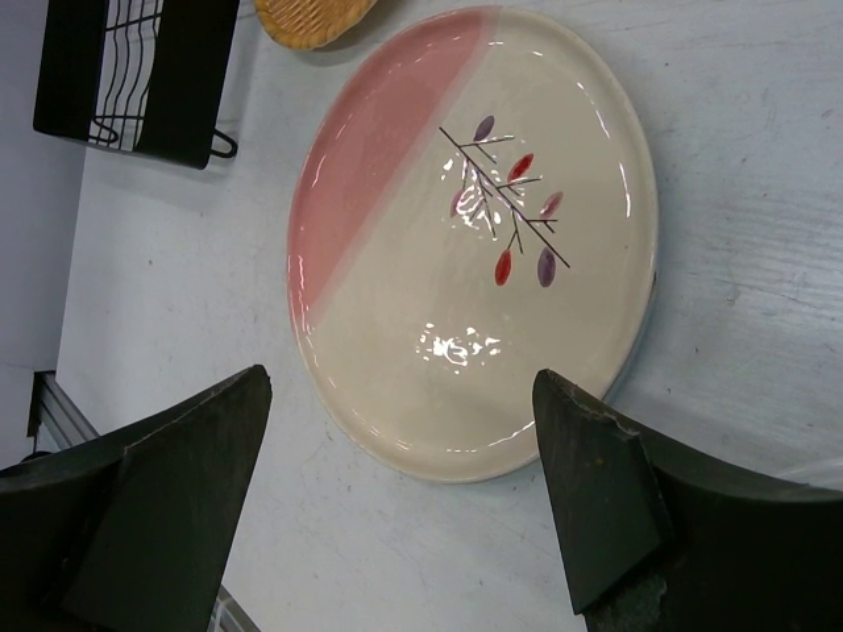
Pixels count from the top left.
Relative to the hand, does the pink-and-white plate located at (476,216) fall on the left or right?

right

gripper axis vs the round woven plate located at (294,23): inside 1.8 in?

no

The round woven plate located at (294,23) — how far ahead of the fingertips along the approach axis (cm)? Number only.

28.1

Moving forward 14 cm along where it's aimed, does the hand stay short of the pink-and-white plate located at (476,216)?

no

